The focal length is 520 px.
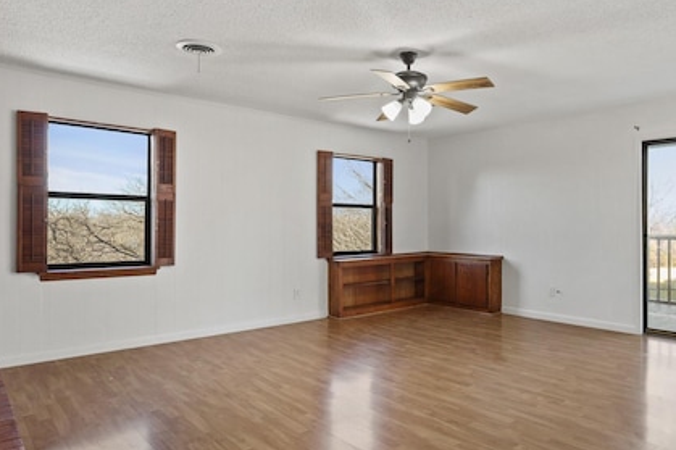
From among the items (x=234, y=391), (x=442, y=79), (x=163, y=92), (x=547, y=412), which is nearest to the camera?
(x=547, y=412)

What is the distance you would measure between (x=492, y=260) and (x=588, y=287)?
1245 mm

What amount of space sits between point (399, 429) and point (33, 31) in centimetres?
350

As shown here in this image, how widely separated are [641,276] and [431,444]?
3660mm

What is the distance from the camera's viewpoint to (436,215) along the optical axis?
7762 millimetres

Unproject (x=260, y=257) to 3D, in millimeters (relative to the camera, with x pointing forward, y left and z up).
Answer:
(6036, 853, -367)

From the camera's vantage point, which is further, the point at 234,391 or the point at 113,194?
the point at 113,194

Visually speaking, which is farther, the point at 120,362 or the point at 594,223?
the point at 594,223

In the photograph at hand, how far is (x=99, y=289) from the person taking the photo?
5.05m

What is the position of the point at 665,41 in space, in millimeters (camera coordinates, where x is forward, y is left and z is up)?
(3388, -2263, 1273)

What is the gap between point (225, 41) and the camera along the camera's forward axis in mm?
3735

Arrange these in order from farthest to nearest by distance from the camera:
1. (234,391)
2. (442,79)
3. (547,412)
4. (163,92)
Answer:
(163,92), (442,79), (234,391), (547,412)

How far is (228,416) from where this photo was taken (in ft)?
10.8

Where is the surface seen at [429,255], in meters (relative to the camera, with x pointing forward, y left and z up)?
(7.35, -1.33, -0.44)

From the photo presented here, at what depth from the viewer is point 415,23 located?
324 centimetres

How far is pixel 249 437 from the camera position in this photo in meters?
2.98

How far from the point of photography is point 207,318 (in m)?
5.66

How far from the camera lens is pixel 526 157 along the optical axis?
6394 mm

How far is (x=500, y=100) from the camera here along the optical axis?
5242 millimetres

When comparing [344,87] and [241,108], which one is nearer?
[344,87]

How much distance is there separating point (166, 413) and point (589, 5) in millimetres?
3563

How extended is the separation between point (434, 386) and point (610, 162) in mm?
3447

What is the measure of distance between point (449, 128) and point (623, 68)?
291 centimetres
